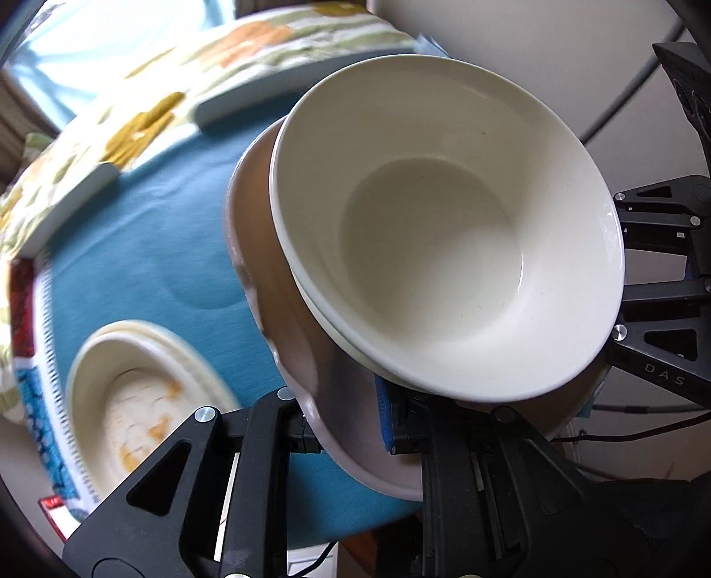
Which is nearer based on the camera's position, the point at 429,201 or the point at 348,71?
the point at 348,71

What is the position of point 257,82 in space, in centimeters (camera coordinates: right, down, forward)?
(-9.8, -19.1, 21.1)

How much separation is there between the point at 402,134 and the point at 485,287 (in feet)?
0.228

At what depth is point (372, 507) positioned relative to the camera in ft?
0.460

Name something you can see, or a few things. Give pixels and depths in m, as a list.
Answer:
- blue cloth (147, 231): 0.198 m

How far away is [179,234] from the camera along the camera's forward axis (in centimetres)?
19.8

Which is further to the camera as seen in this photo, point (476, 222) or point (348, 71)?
point (476, 222)

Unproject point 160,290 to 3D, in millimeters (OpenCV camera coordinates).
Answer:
(-161, 13, 184)

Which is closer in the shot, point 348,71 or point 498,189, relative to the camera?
point 348,71

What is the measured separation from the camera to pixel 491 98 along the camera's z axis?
3.27 inches

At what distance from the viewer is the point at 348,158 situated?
0.097 meters

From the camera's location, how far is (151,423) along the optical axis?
0.469 ft

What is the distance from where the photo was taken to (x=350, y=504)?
0.462 ft

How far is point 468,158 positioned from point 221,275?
0.181 metres

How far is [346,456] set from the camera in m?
0.064

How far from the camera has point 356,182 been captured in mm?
105

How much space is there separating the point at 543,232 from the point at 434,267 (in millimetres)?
50

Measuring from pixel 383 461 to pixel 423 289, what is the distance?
0.206 feet
